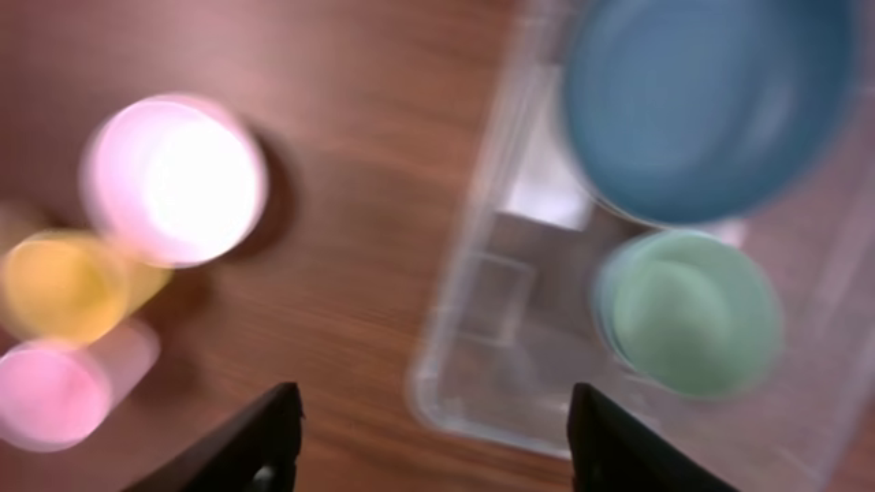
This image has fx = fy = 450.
### Could you estimate how far the pale pink bowl at pixel x=174, y=175 is from the fingertips of the gripper? Use a full sentence.
The gap between the jaw tips and the pale pink bowl at pixel x=174, y=175 is about 35.0 cm.

